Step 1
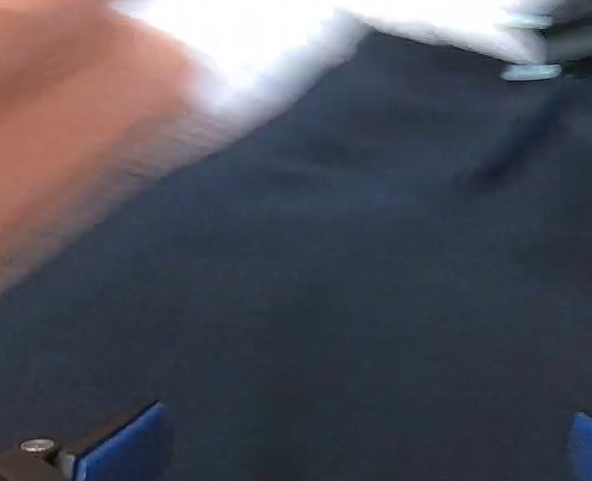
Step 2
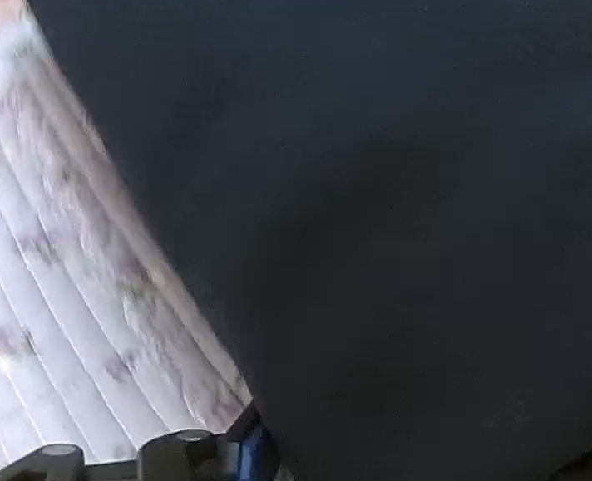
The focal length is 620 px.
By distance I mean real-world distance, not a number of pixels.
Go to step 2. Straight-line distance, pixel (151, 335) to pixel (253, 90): 8.6 centimeters.
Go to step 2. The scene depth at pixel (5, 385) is 15.9 centimeters.
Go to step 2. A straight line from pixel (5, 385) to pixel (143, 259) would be 6.0 centimeters long.
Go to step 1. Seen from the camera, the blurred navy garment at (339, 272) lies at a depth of 29.4 centimeters.
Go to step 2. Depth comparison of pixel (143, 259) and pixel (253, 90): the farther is pixel (143, 259).
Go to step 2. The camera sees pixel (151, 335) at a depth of 17.9 centimeters.
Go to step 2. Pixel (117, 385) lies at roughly 16.6 centimeters from the camera.
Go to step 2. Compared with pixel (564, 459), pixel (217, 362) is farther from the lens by 8.7 centimeters.
